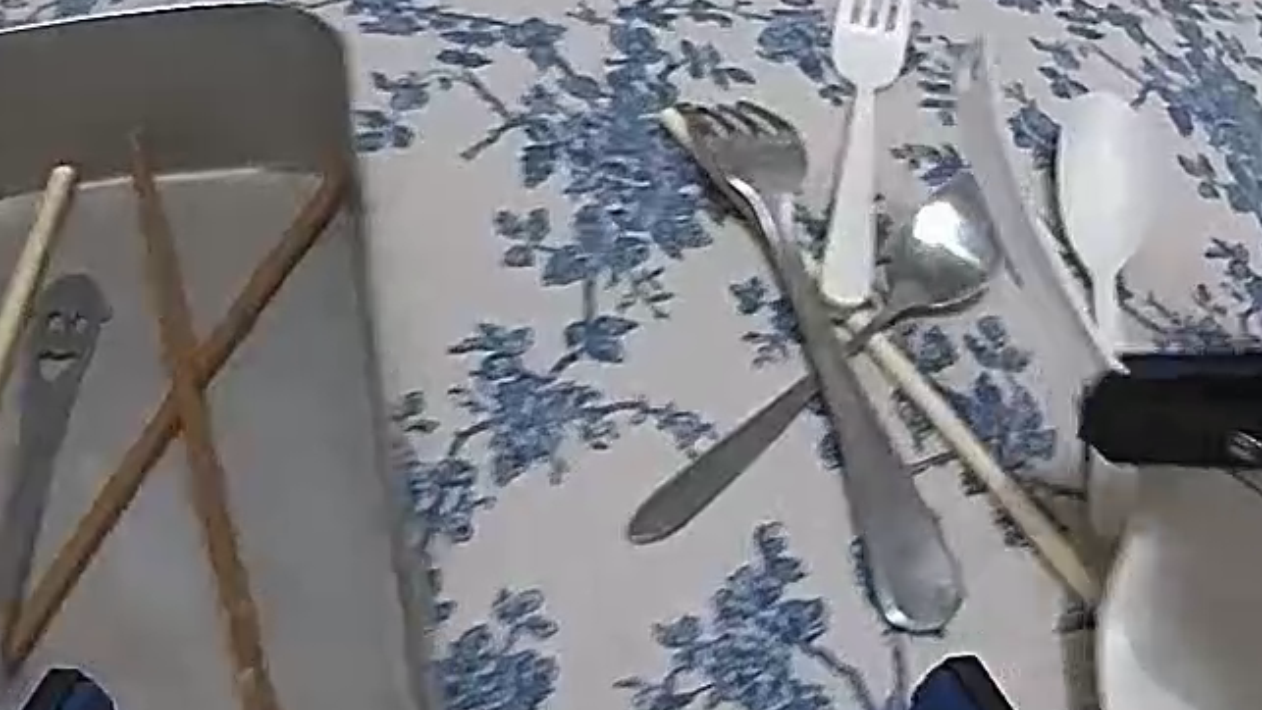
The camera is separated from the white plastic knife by 32 cm.
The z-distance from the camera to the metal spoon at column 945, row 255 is 31 cm.
